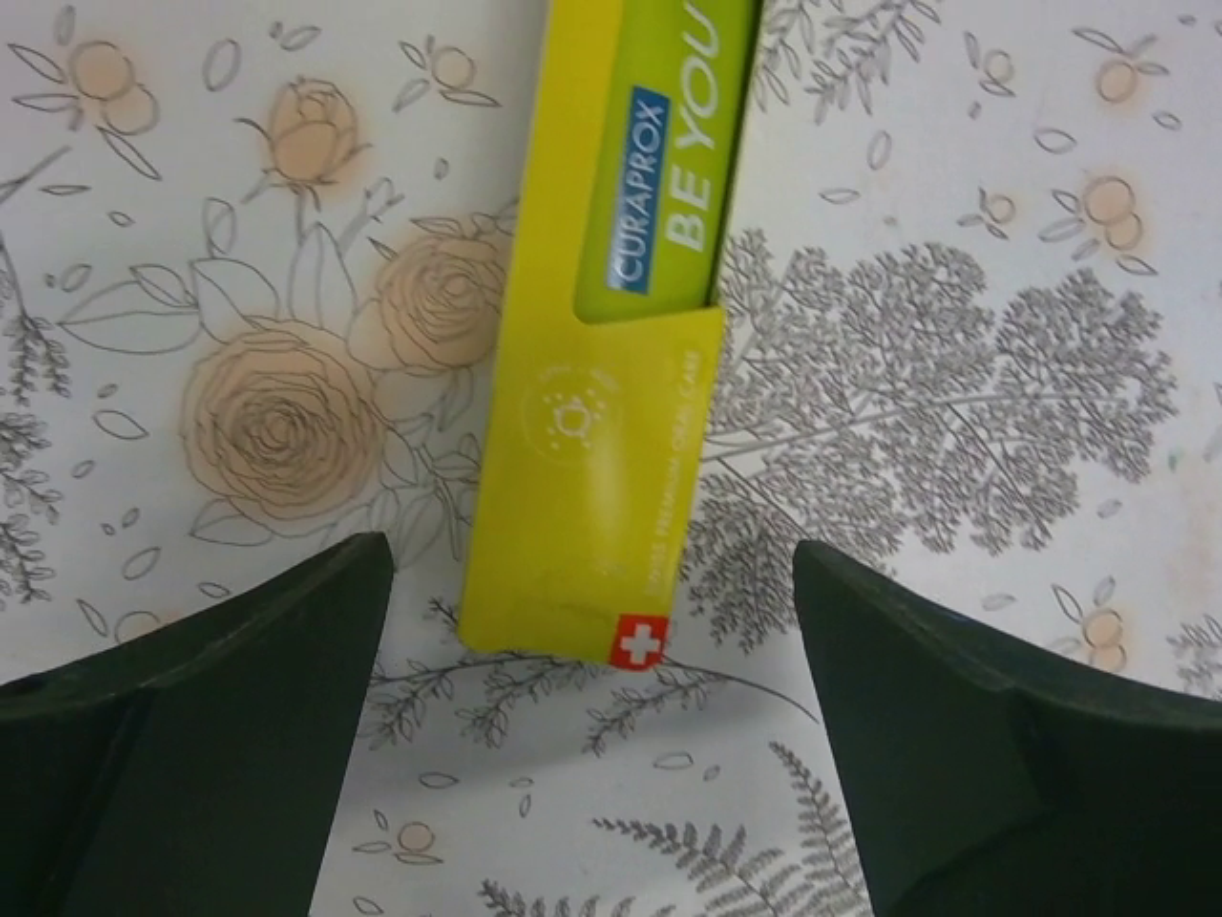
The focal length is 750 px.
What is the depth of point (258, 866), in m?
0.095
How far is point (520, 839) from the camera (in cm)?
16.4
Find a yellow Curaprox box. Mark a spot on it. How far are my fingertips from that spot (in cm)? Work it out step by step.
Where the fingertips would meet: at (589, 556), depth ≈ 14.9 cm
Yellow Curaprox box: at (608, 352), depth ≈ 11.7 cm
Ahead = object depth − fingertip depth = 11.7 − 14.9 = -3.2 cm
Right of the fingertips ≈ 0.3 cm
Down from the fingertips ≈ -3.6 cm
Distance = √(ahead² + right² + down²) = √((-3.2)² + 0.3² + (-3.6)²) = 4.8 cm
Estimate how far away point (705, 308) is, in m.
0.130
